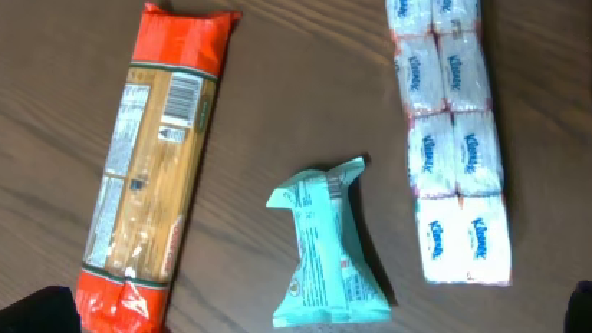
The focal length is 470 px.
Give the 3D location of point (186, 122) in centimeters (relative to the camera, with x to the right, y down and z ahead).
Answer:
(-9.2, -3.7, 39.0)

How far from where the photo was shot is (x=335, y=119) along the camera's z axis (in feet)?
1.270

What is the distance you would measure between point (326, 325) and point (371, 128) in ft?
0.525

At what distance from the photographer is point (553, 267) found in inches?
13.14

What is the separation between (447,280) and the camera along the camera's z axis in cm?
28.4

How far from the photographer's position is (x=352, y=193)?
377 mm

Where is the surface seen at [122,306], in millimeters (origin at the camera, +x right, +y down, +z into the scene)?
(-140, 113, 379)

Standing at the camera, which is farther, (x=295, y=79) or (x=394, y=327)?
(x=295, y=79)

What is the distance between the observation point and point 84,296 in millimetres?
385

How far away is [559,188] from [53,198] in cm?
44.2

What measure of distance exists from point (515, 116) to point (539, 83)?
0.101ft

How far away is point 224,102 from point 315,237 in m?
0.156

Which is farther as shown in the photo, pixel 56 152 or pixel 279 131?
pixel 56 152

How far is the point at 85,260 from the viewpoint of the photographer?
1.290ft

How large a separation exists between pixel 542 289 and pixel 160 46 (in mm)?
356

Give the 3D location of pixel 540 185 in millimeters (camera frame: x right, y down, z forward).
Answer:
(179, 14, 342)

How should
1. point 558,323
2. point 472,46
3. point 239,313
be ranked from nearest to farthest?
point 472,46
point 558,323
point 239,313

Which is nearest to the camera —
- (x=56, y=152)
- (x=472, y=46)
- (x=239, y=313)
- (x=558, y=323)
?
(x=472, y=46)

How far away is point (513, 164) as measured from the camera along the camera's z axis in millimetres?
348

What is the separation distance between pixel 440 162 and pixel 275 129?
0.508 feet

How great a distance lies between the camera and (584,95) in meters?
0.341

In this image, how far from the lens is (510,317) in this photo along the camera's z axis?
33.8 centimetres

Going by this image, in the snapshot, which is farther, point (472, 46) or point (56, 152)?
point (56, 152)
